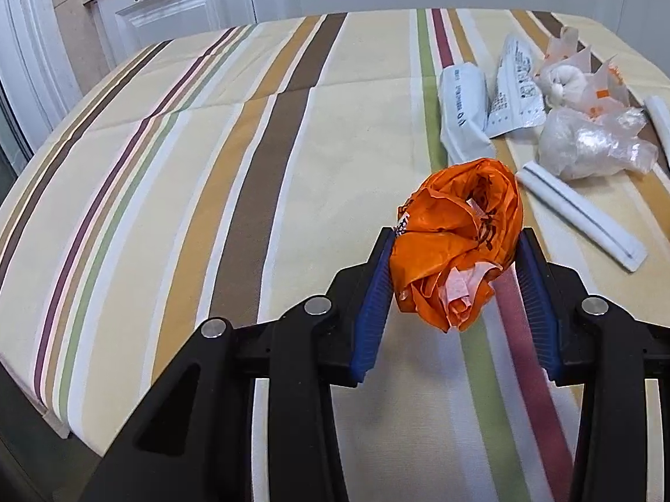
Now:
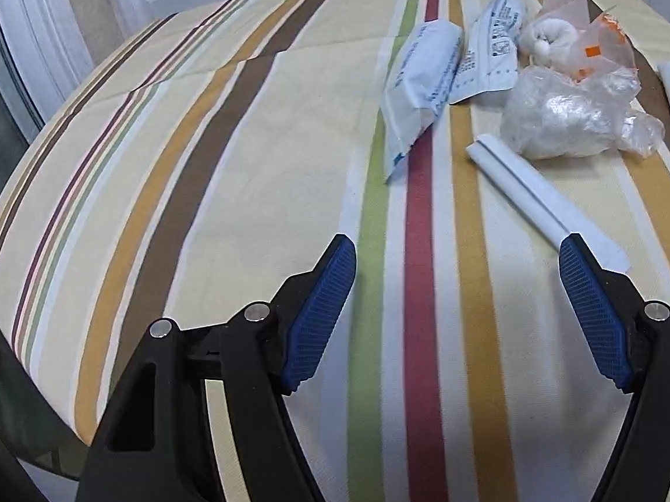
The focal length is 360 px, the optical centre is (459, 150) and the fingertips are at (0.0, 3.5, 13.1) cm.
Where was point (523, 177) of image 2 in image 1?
[567, 195]
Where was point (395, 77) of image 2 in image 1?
[454, 117]
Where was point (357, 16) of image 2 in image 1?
[374, 55]
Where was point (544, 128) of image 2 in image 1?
[579, 157]
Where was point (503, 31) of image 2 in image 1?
[527, 76]
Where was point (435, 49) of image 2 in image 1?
[473, 92]
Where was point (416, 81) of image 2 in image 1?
[475, 120]
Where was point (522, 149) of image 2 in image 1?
[560, 173]
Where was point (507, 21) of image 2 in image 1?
[524, 66]
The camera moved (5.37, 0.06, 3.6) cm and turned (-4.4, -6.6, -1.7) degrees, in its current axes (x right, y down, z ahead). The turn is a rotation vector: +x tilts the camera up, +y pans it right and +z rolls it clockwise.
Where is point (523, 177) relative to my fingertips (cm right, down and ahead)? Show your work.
Match in image 1: (567, 195)
Lens distortion: small
Corrected for the turn = (567, 195) rotated by (4.4, 6.6, 1.7) degrees = (612, 172)
Disparity in x = 612 - 523 = 89 px
Pixels from centre = 612 - 459 = 153 px
Depth = (focal length · move right - pixels from centre · move ahead) / disparity = (360 · 5.37 - 153 · 3.6) / 89 = (1933.2 - 550.8) / 89 = 1382.4 / 89 = 15.5 cm
Right of the camera = (x - centre x) · depth / focal length = (523 - 459) · 15.5 / 360 = 2.8 cm
Down from the camera = (y - centre y) · depth / focal length = (177 - 150) · 15.5 / 360 = 1.2 cm
Offset = (right, down, depth) - fingertips = (2.8, 1.2, 15.5) - (0.0, 3.5, 13.1) = (2.8, -2.3, 2.4) cm
Is that point where the fingertips would close? no
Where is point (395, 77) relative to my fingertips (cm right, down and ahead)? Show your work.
Match in image 1: (454, 117)
Lens distortion: small
Corrected for the turn = (454, 117) rotated by (4.4, 6.6, 1.7) degrees = (497, 89)
Disparity in x = 497 - 395 = 102 px
Pixels from centre = 497 - 459 = 38 px
Depth = (focal length · move right - pixels from centre · move ahead) / disparity = (360 · 5.37 - 38 · 3.6) / 102 = (1933.2 - 136.8) / 102 = 1796.4 / 102 = 17.6 cm
Right of the camera = (x - centre x) · depth / focal length = (395 - 459) · 17.6 / 360 = -3.1 cm
Down from the camera = (y - centre y) · depth / focal length = (77 - 150) · 17.6 / 360 = -3.6 cm
Offset = (right, down, depth) - fingertips = (-3.1, -3.6, 17.6) - (0.0, 3.5, 13.1) = (-3.1, -7.1, 4.5) cm
Is that point where the fingertips would close? no
